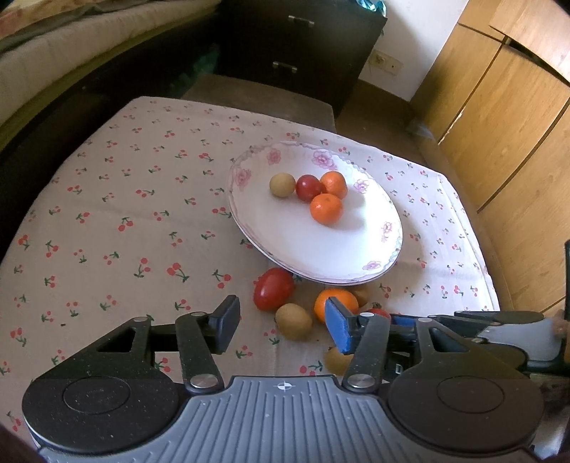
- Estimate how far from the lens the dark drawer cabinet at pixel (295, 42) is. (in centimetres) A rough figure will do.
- 76 cm.
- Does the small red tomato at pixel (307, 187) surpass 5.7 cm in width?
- No.
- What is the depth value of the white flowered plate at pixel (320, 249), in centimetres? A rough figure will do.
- 26 cm.
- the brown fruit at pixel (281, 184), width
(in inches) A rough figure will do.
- 1 in.
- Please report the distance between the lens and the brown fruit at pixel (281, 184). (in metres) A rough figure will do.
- 0.27 m.
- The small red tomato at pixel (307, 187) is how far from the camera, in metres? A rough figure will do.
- 0.27 m.
